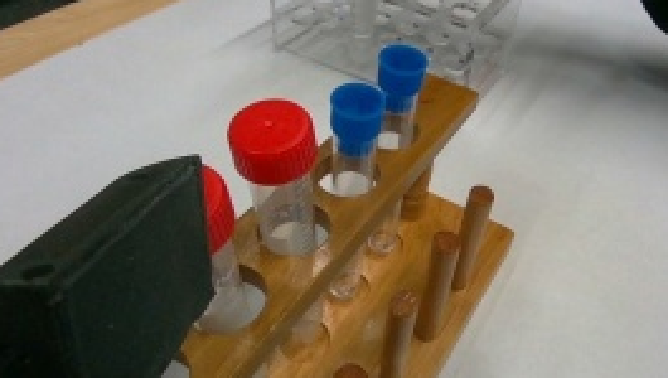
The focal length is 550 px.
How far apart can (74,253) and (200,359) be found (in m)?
0.09

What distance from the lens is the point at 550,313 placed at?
0.25m

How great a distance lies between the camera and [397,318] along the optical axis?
16.9cm

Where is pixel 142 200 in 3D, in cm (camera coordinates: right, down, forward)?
(-2.5, 0.1, 7.6)

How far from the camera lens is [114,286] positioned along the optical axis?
2.74 inches

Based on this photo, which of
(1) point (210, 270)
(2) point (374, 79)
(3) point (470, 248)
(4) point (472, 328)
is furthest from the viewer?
(2) point (374, 79)

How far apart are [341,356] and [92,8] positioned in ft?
1.36

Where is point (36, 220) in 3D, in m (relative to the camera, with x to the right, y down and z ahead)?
(-0.146, 0.015, 0.295)

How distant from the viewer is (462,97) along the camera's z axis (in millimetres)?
226

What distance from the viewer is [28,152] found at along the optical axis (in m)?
0.33

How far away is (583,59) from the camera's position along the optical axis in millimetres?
408

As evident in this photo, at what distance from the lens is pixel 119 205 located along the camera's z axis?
7.5 centimetres

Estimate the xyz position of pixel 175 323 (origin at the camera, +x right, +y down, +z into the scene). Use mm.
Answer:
(-23, 19, 84)

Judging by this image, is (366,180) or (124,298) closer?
(124,298)

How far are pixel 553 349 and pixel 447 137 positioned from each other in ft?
0.35

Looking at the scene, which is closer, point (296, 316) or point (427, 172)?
point (296, 316)

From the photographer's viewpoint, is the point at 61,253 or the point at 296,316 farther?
the point at 296,316

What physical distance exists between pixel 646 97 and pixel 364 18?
8.46 inches

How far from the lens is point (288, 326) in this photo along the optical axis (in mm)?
158

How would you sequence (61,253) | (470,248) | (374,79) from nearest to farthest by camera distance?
(61,253) → (470,248) → (374,79)

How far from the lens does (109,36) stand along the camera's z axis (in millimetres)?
424

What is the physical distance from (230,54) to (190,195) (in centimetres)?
34.2

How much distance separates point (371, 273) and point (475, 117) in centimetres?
15.7
